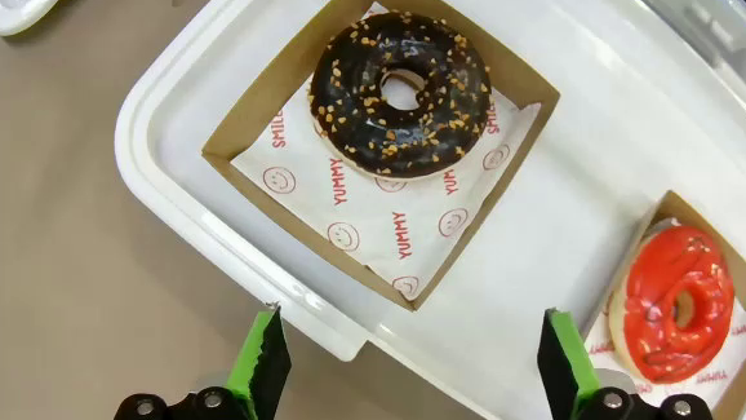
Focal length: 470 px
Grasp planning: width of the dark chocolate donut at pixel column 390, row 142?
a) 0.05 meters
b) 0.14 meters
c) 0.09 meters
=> c
